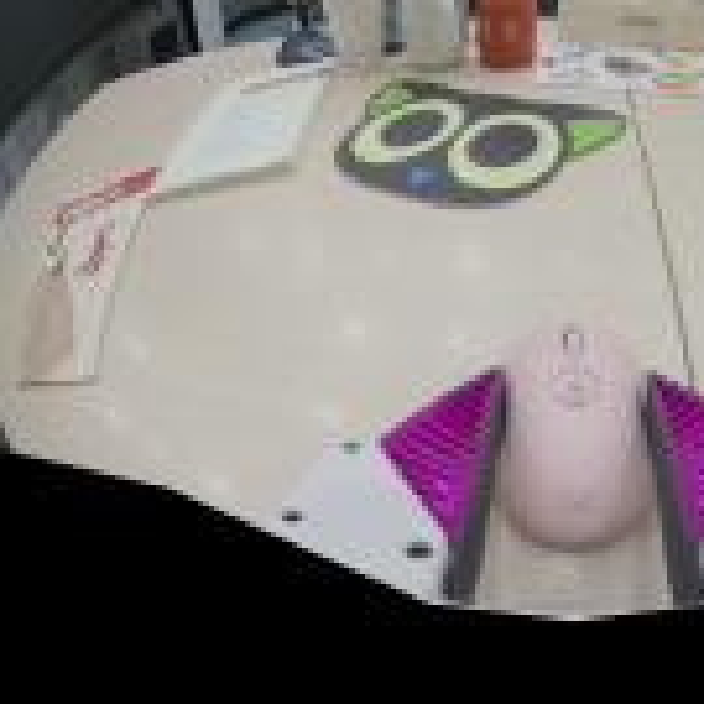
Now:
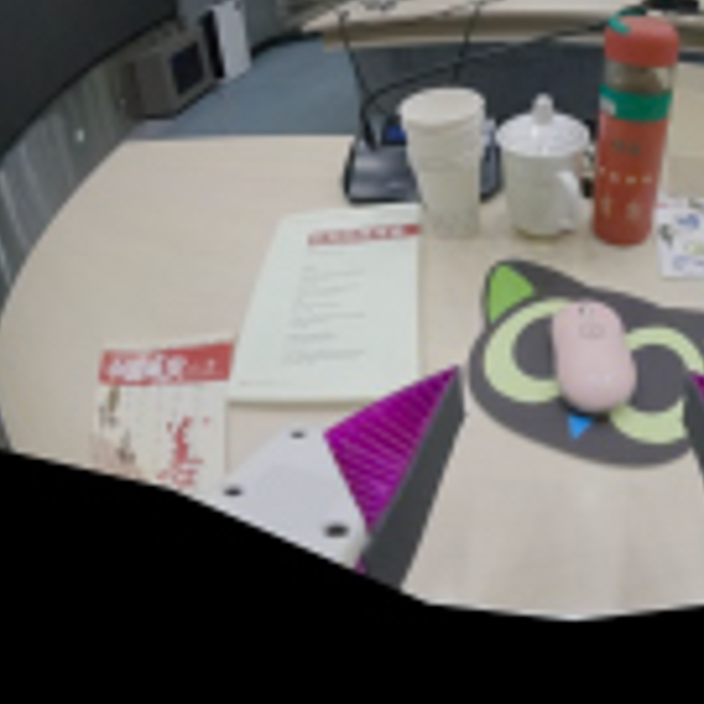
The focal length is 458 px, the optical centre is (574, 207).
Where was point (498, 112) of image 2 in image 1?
hidden
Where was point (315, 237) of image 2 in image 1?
[245, 88]
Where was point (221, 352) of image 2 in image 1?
[152, 172]
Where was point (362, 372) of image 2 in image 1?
[252, 153]
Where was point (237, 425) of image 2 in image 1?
[148, 216]
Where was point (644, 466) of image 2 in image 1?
[479, 206]
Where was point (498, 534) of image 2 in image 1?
[318, 259]
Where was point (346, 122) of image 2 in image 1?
hidden
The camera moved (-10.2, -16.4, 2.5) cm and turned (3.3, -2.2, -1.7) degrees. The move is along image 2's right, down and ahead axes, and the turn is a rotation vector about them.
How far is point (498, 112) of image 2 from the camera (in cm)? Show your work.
Same point in image 1: hidden, so can't triangulate
Estimated depth ≈ 203.1 cm
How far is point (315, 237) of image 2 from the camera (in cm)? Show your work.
Same point in image 1: (245, 88)
Lens distortion: too large to triangulate
Estimated depth ≈ 43.9 cm
